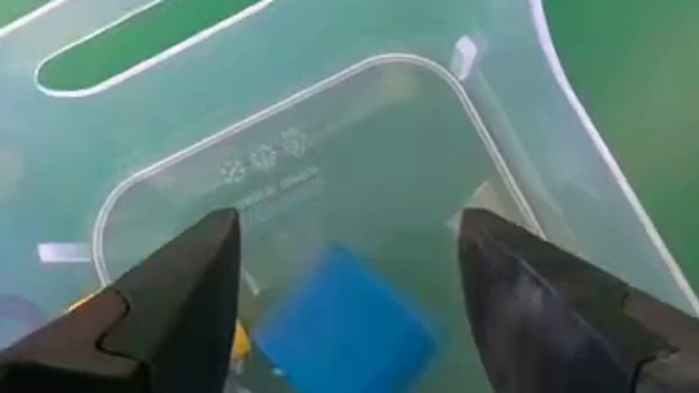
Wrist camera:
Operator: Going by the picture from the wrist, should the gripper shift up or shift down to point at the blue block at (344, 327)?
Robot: Down
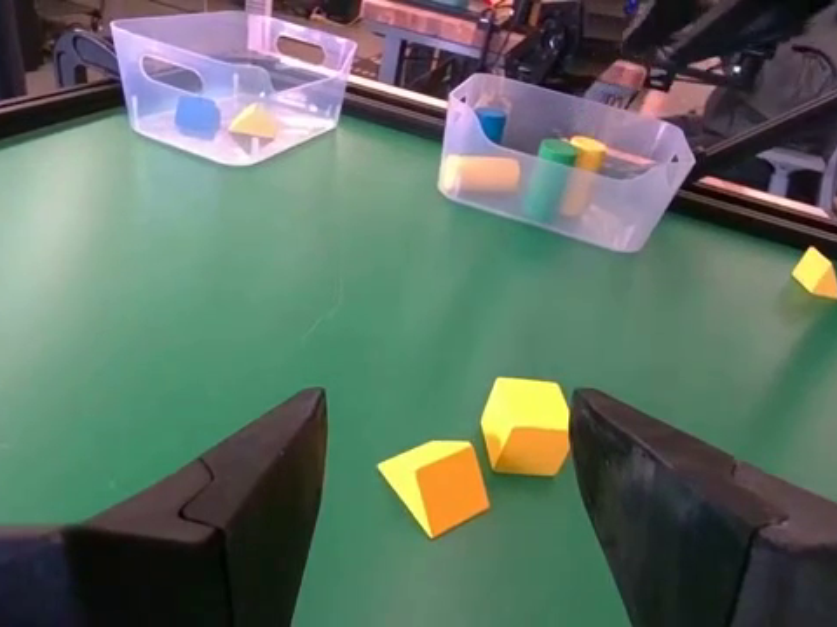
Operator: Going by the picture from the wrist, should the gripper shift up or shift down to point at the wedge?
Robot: Down
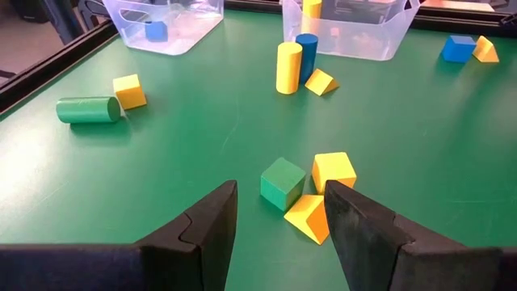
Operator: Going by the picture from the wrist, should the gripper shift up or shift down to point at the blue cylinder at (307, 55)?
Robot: Up
